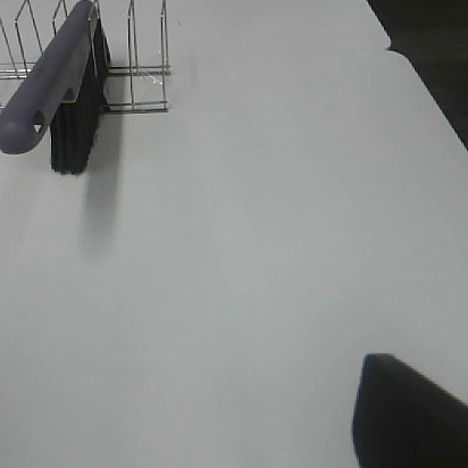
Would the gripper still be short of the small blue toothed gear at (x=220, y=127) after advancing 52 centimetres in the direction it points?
no small blue toothed gear in this image

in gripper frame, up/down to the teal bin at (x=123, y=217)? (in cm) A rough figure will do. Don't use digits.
teal bin not visible

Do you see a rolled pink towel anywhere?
nope

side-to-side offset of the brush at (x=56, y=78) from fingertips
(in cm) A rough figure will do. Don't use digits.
left by eight centimetres

